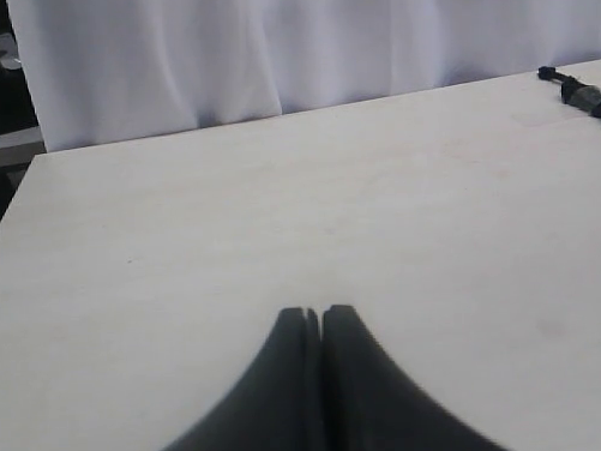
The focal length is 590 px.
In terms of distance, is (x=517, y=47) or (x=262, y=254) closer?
(x=262, y=254)

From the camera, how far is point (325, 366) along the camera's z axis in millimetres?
102

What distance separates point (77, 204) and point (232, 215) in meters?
0.16

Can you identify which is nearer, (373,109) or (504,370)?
(504,370)

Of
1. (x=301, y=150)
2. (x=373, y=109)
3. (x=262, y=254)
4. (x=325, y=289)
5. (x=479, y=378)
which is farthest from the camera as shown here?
(x=373, y=109)

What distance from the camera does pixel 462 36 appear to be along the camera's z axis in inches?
25.68

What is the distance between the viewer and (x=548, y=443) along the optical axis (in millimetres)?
296

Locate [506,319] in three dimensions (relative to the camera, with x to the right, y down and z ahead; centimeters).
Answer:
(12.9, 5.9, 36.8)

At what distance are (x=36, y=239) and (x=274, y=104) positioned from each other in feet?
0.92

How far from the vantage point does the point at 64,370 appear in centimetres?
38.3

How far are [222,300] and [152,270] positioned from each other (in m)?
0.07

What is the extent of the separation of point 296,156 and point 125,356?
272 mm

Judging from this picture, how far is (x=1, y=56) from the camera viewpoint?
75.3 cm

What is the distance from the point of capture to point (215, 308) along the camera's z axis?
0.41 meters

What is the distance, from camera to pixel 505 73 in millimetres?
683

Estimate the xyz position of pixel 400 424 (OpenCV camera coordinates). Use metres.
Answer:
(0.012, 0.025, 0.073)

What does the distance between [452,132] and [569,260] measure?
0.21m

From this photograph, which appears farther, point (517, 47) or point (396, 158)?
point (517, 47)

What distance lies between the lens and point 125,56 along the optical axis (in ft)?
2.00

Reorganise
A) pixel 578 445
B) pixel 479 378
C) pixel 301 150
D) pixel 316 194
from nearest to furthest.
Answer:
pixel 578 445 → pixel 479 378 → pixel 316 194 → pixel 301 150

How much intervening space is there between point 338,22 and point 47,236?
0.36 metres

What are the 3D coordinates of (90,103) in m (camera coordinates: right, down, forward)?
(-0.222, -0.129, 0.634)

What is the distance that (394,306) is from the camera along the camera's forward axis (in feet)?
1.28
